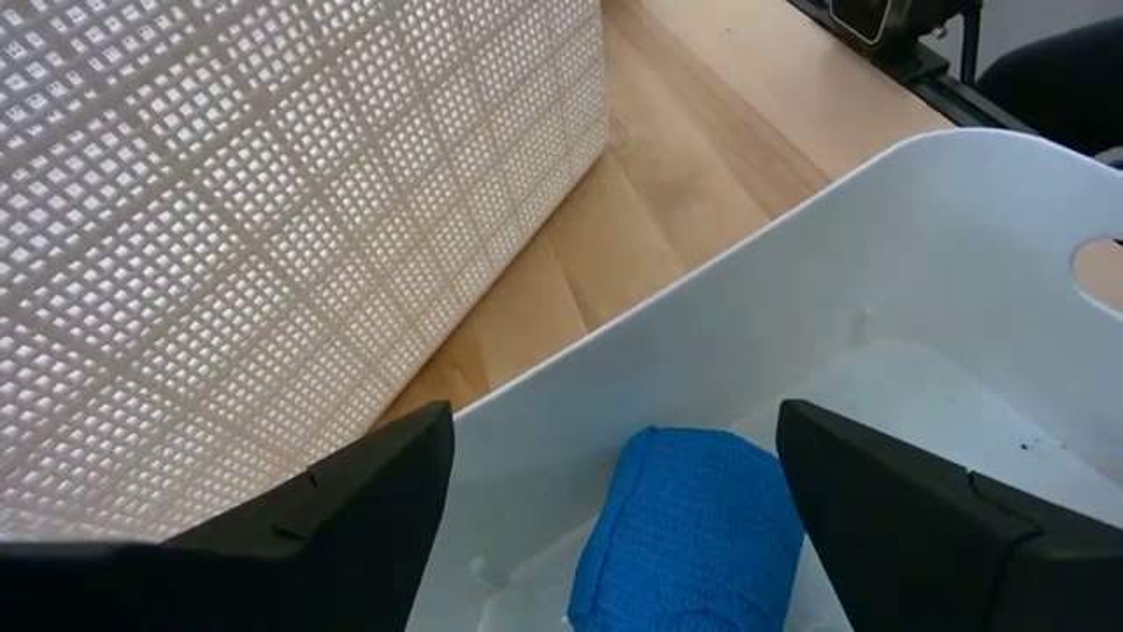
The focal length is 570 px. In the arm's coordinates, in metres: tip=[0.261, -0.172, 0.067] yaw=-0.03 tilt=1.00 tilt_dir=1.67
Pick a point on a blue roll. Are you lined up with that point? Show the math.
Blue roll: pixel (683, 525)
Where the gripper would land if it went straight down: (639, 494)
Gap right in the picture ≈ 0.010 m
Gap up in the picture ≈ -0.009 m
Picture right, in the arm's axes = (cos(yaw), sin(yaw)) = (cos(-0.03), sin(-0.03)) = (1.000, -0.030)
Picture up, in the arm's axes = (-sin(yaw), cos(yaw)) = (0.030, 1.000)
Move = gap right * picture right + gap up * picture up = 0.010 * (1.000, -0.030) + (-0.009) * (0.030, 1.000) = (0.010, -0.009) m
Goal = tip + move = (0.261, -0.172) + (0.010, -0.009) = (0.271, -0.181) m
Distance to move = sqrt(0.010^2 + (-0.009)^2) = 0.013 m
Lined up (within 0.02 m)? 0.013 < 0.02, so yes
